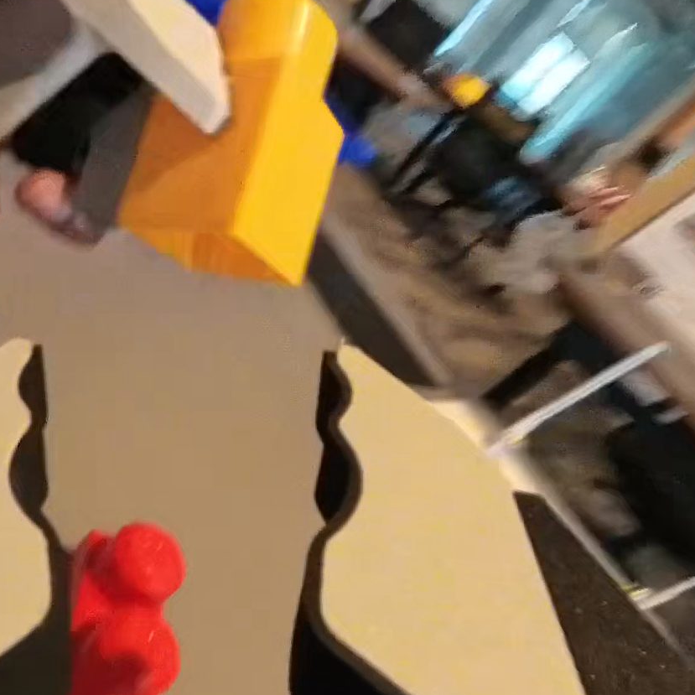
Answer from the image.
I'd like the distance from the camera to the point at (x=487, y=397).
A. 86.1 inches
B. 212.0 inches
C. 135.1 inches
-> A. 86.1 inches
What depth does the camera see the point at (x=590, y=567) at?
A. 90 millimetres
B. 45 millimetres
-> A. 90 millimetres
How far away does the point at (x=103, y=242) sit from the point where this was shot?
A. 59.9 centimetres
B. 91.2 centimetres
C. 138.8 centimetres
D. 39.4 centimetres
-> D. 39.4 centimetres
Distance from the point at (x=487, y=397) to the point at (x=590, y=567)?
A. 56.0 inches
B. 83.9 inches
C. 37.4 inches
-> B. 83.9 inches
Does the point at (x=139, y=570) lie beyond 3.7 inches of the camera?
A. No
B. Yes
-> B. Yes
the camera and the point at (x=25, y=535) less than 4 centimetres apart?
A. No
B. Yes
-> A. No
